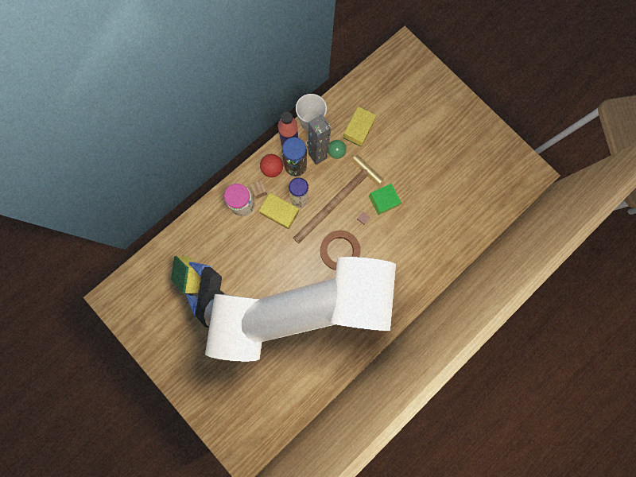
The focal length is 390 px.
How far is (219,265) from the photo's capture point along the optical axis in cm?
112.1

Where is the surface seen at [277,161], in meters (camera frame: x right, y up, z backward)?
(-0.115, 0.220, -1.115)

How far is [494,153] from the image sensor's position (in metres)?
1.197

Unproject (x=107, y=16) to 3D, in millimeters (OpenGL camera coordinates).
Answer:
(-465, 492, -859)

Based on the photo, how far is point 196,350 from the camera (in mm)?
1081

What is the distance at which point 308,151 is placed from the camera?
115.3 centimetres

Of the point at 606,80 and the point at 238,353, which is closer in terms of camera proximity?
the point at 238,353

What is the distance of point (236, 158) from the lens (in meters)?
1.910

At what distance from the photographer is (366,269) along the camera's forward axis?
0.628 m

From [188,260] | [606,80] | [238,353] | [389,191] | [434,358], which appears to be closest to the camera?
[238,353]

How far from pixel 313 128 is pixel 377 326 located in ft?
1.808

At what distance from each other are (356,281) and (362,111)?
2.314 ft

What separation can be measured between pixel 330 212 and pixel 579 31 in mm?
1945

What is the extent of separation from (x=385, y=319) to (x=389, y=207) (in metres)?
0.546

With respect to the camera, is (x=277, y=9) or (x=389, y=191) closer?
(x=389, y=191)

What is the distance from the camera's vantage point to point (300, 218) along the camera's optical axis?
1.149 m

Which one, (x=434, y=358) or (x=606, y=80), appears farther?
(x=606, y=80)

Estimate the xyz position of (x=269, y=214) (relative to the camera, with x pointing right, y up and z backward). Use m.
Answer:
(-0.140, 0.069, -1.111)

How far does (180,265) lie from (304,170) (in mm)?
441

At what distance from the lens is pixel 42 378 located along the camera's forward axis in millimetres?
1725

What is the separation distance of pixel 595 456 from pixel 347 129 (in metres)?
1.827

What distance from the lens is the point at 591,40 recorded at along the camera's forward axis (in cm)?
206.5

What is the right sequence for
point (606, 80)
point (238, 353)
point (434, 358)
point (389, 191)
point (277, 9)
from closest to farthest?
point (238, 353) → point (434, 358) → point (389, 191) → point (277, 9) → point (606, 80)
